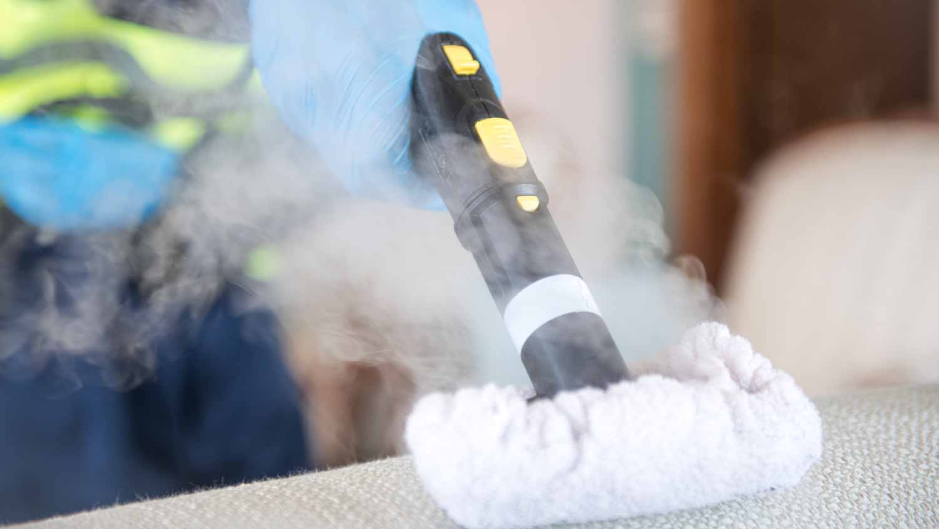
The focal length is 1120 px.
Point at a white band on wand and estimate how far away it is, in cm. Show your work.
Position in the image: (546, 304)
Edge pixels: (505, 324), (586, 286)
Apparent size = sqrt((586 - 505)^2 + (324 - 286)^2) = 89 px
Physical size: about 4.6 cm
Depth = focal length * physical size / apparent size = 1120 * 4.6 / 89 = 57.9 cm
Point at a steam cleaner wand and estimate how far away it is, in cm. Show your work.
Position in the image: (507, 222)
Edge pixels: (422, 41), (586, 385)
Apparent size = sqrt((586 - 422)^2 + (385 - 41)^2) = 381 px
Physical size: about 20.4 cm
Depth = focal length * physical size / apparent size = 1120 * 20.4 / 381 = 60.0 cm
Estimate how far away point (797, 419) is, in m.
0.542
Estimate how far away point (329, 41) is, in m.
0.787
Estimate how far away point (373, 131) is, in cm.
76.6
